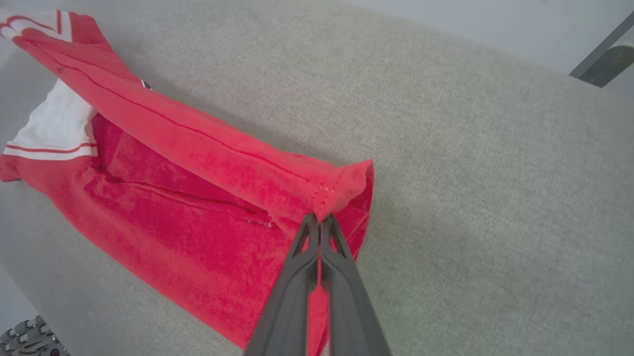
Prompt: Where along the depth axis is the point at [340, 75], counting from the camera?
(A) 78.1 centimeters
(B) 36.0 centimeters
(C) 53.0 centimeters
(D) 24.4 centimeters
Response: D

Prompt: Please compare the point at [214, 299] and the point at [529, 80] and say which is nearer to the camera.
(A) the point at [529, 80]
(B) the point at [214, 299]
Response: B

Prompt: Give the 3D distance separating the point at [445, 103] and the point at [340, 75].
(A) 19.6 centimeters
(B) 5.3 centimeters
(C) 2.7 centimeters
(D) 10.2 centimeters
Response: D

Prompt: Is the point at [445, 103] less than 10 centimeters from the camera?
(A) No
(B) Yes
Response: A

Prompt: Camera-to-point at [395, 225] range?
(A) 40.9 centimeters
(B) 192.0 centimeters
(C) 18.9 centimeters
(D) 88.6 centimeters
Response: C

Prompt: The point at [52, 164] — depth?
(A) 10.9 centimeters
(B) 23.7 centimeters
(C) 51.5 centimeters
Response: B

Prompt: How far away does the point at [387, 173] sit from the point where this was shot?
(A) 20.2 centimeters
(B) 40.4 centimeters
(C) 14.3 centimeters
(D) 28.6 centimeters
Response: A

